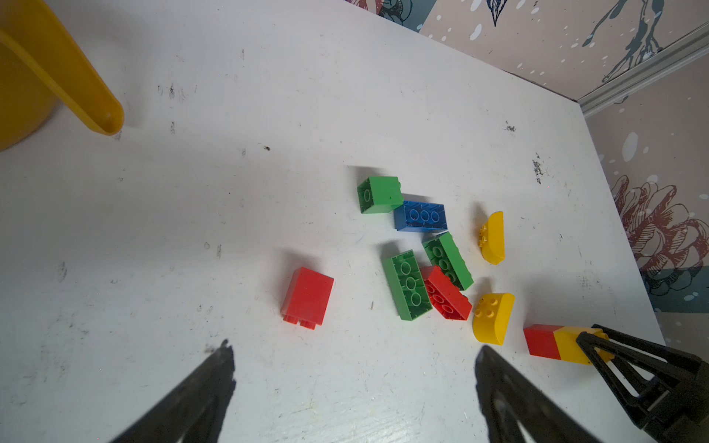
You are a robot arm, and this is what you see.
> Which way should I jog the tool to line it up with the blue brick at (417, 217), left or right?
Right, I think.
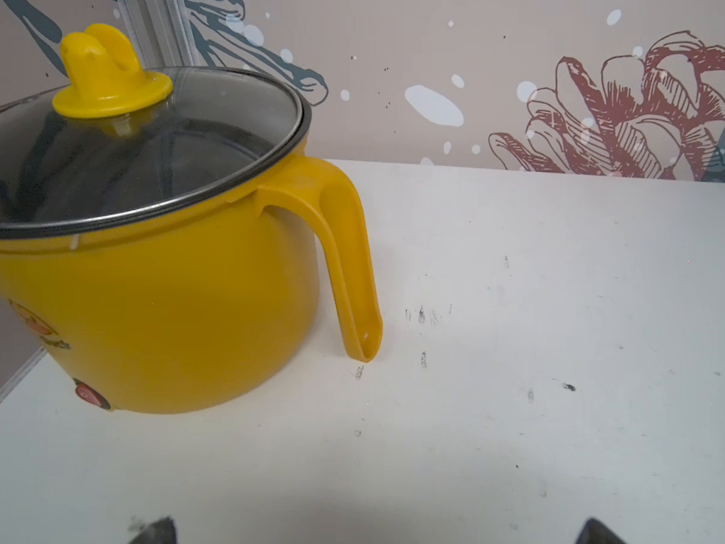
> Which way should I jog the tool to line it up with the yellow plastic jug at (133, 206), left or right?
Left, I think.
